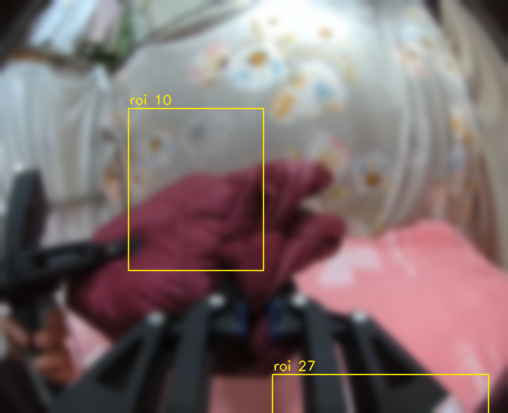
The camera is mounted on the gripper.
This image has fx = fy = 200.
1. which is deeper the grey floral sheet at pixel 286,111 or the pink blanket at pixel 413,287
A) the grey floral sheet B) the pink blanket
A)
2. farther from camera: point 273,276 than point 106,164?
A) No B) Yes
A)
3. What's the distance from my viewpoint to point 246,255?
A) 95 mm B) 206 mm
A)
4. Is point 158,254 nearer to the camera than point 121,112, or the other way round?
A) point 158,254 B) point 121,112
A)
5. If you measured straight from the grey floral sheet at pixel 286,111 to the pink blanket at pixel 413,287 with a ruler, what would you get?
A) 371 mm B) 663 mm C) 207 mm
B)
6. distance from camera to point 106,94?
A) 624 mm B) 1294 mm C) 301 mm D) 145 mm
A)
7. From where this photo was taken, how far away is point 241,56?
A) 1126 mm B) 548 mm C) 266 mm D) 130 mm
B)
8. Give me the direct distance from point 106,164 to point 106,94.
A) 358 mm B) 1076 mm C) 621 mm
A)
